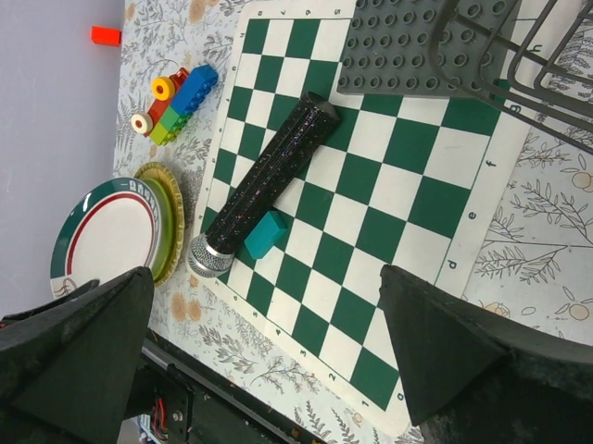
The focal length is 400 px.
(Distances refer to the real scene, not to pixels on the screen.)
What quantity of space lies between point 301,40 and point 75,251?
430 mm

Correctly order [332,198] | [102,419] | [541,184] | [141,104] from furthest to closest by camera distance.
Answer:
[141,104] > [332,198] > [541,184] > [102,419]

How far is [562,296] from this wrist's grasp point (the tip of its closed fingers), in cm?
19.8

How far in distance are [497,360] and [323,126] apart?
0.291 meters

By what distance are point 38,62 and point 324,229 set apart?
64.3cm

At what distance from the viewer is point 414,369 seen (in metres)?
0.118

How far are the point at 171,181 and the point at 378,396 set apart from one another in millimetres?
358

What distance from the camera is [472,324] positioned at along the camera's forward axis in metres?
0.091

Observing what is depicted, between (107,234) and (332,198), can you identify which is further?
(107,234)

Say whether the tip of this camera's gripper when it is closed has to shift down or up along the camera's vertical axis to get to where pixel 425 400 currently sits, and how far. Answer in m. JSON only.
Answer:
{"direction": "down", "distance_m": 0.028}

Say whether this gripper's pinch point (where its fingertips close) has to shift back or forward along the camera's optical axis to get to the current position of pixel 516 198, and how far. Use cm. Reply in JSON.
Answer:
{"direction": "forward", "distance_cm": 11.7}

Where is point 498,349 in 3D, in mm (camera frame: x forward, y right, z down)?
(76, 37, 24)

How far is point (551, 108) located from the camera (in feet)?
0.827

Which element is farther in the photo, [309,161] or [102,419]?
[309,161]

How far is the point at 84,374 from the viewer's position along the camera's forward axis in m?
0.092

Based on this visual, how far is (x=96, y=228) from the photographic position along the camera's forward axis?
1.850 ft

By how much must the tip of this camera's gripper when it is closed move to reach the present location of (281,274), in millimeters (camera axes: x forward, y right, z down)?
(256, -4, 33)

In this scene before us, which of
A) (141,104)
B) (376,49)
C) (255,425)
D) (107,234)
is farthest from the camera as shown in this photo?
(141,104)

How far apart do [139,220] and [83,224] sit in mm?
91

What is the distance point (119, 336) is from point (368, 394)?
0.889ft

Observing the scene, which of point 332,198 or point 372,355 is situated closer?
point 372,355

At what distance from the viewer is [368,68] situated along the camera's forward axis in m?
0.331

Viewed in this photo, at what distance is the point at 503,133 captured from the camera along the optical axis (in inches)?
10.67

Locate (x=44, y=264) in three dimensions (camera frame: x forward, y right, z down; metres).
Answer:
(0.722, -0.477, 0.080)

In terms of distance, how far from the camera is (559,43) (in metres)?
0.252

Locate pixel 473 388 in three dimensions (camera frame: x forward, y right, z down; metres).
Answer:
(0.085, 0.037, 0.035)

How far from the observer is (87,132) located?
75.3 centimetres
